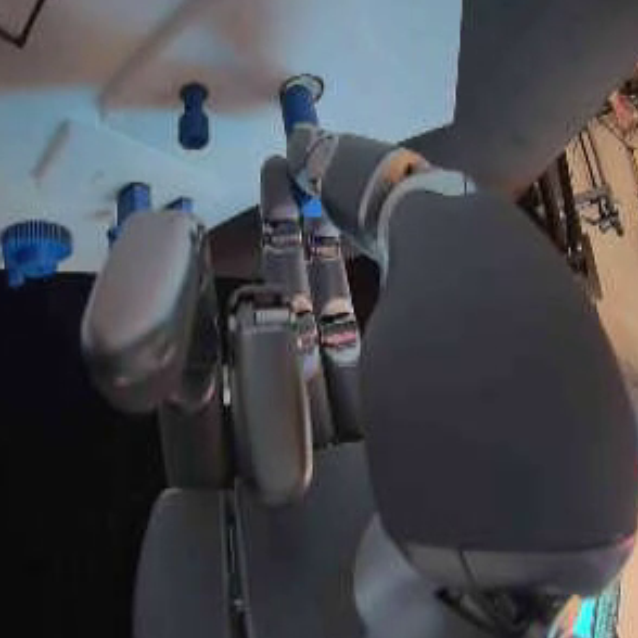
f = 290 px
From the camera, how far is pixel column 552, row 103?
17.2 centimeters.
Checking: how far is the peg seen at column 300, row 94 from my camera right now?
11.8 centimeters.
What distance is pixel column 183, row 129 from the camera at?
10.6 centimeters.
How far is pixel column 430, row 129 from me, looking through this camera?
19.6 centimeters.
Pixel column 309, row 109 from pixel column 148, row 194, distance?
11.4 centimeters.
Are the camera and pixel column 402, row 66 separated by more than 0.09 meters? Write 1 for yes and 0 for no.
1
